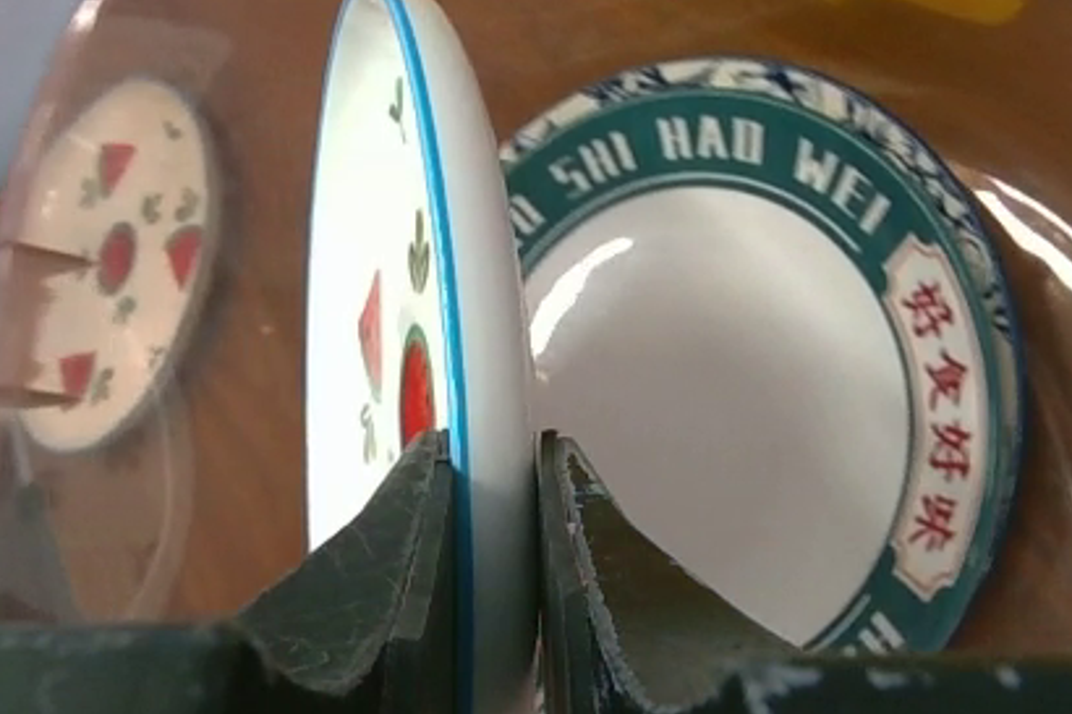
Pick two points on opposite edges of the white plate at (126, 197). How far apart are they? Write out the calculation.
Actual size ≈ 10.6 cm
Edges: (118, 85), (118, 432)
Size in pixels = 432 − 85 = 347 px
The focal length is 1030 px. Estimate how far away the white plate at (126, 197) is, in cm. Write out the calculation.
Distance = focal length × actual size / size in pixels = 1030 × 10.6 / 347 = 31.5 cm
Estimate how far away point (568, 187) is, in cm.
33.6
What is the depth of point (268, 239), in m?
0.356
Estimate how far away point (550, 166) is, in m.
0.338
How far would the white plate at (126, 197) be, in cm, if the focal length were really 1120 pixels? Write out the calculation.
Distance = focal length × actual size / size in pixels = 1120 × 10.6 / 347 = 34.2 cm
